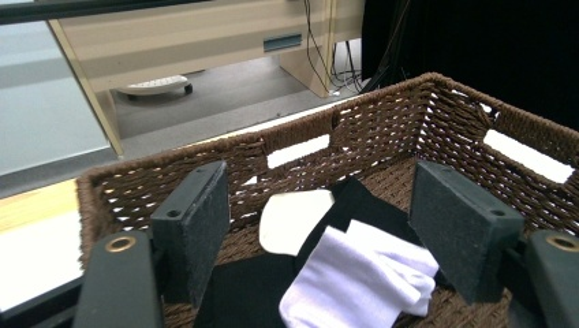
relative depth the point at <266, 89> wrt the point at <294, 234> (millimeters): 1615
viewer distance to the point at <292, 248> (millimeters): 291
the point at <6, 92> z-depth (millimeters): 1074
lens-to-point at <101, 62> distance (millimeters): 1189
